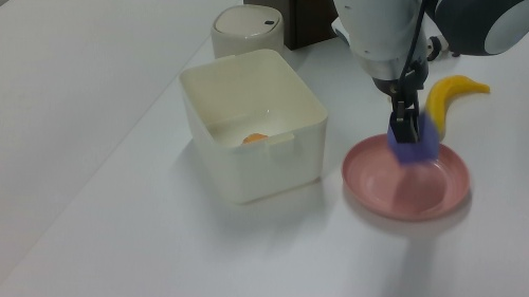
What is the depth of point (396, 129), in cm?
86.0
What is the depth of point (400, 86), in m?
0.822
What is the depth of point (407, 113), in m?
0.888
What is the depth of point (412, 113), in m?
0.883
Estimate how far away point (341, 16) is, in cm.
72.0
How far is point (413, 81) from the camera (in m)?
0.820
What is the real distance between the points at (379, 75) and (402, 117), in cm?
8.5
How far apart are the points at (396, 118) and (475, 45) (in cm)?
21.0
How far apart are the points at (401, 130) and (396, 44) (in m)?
0.165
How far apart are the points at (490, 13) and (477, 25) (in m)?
0.017
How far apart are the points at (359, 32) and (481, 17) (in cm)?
13.5
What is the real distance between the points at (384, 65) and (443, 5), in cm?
12.0
